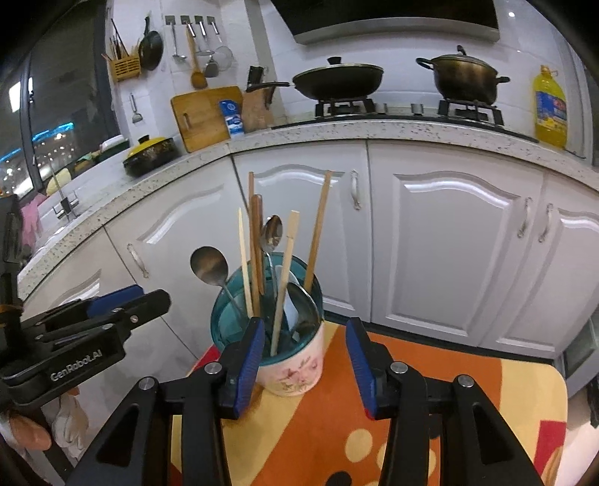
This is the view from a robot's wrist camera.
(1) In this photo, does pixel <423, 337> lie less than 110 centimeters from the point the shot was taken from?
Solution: yes
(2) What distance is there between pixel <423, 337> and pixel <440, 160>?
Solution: 63.0 centimeters
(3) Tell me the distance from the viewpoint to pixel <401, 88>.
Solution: 70.4 centimeters
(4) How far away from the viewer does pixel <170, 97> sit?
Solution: 67.5 centimeters
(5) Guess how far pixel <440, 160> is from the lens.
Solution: 39.7 centimeters
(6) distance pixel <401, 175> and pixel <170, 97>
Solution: 97.2 centimeters
